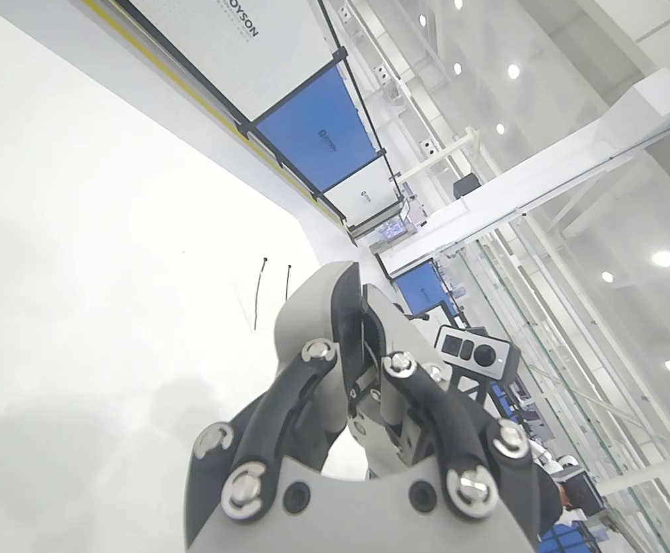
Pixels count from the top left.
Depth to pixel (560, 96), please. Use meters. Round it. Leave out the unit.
3.3

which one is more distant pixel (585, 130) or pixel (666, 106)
pixel (585, 130)

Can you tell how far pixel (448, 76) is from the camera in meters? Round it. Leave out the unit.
5.0

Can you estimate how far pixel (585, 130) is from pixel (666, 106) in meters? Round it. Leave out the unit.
0.7

